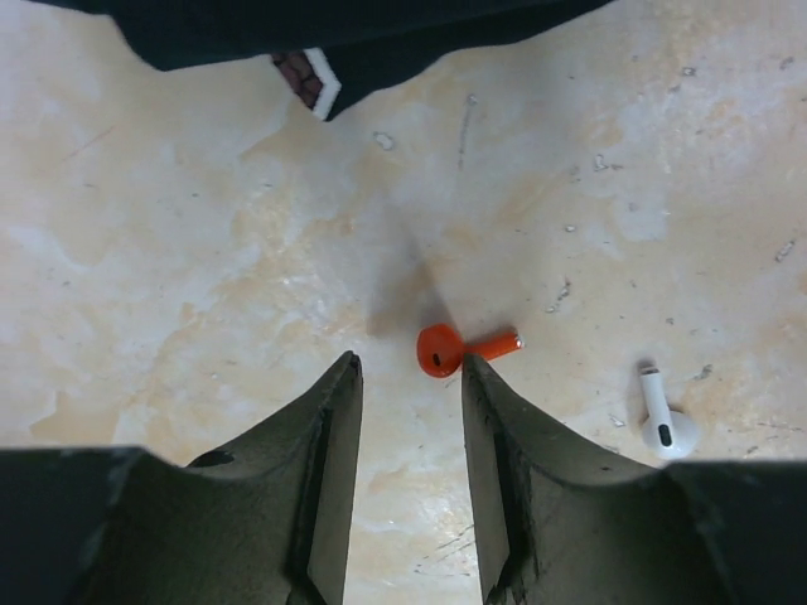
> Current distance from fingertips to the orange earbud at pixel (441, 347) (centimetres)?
1.2
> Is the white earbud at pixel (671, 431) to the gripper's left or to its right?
right
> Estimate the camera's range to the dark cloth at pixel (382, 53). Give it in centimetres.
11.2
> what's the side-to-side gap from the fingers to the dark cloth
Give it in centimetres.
0.8 left
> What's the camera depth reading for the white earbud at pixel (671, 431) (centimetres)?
15.1
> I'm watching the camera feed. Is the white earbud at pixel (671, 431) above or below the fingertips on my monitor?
below
